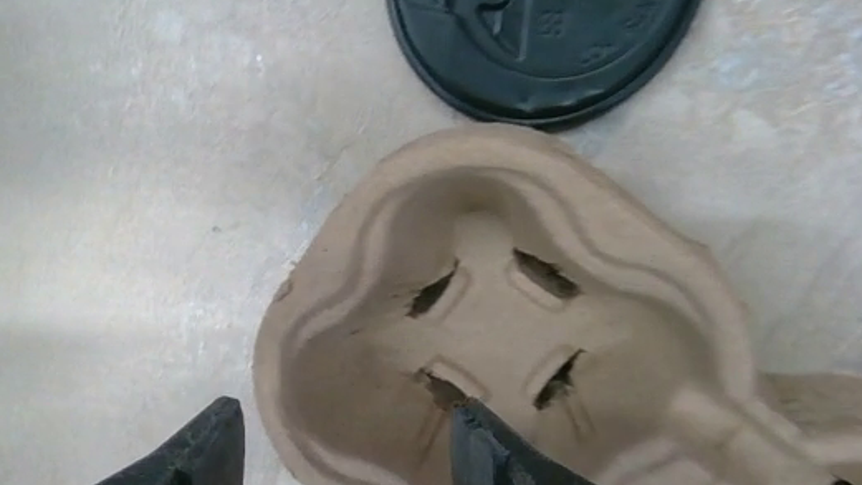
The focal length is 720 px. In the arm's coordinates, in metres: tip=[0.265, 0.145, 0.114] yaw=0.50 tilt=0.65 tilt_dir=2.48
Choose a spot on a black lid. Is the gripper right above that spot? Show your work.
Black lid: at (538, 12)
Spot straight below the gripper: (407, 331)
Offset right in the image ≈ 0.028 m
Offset up in the image ≈ 0.085 m
Image right, in the arm's axes = (cos(yaw), sin(yaw)) = (cos(0.50), sin(0.50)) = (0.878, 0.479)
Image up, in the arm's axes = (-sin(yaw), cos(yaw)) = (-0.479, 0.878)
Move = offset right × image right + offset up × image up = 0.028 × (0.878, 0.479) + 0.085 × (-0.479, 0.878) = (-0.016, 0.088) m
Target = tip + move = (0.265, 0.145) + (-0.016, 0.088) = (0.249, 0.233) m
Length of the move = √((-0.016)² + 0.088²) = 0.089 m
Lined up (within 0.02 m)? 0.089 ≥ 0.02, so no
